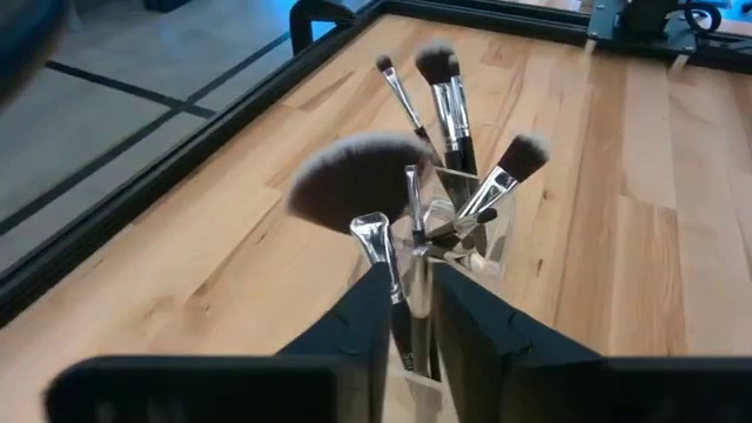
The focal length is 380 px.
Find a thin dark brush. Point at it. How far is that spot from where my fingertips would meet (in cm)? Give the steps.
Where the fingertips would meet: pixel (413, 281), depth ≈ 11.0 cm
Thin dark brush: pixel (348, 181), depth ≈ 17.7 cm
Forward = object depth - fingertip depth = 17.7 - 11.0 = 6.7 cm
Right of the fingertips ≈ -2.4 cm
Down from the fingertips ≈ -3.5 cm
Straight-line distance = sqrt(forward^2 + right^2 + down^2) = sqrt(6.7^2 + (-2.4)^2 + (-3.5)^2) = 7.9 cm
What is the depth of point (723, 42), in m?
0.470
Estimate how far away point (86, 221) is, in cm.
29.3
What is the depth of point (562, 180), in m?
0.342
